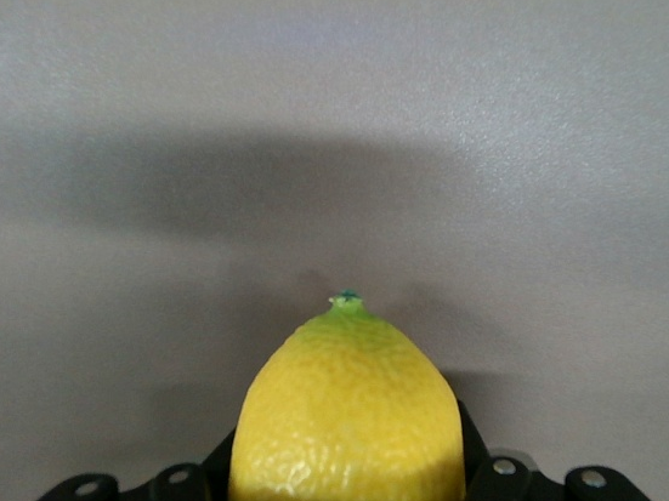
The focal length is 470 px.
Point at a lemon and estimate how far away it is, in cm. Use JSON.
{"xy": [347, 440], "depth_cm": 10.0}
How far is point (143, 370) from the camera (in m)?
0.157
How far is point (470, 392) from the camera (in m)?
0.160
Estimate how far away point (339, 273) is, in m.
0.152
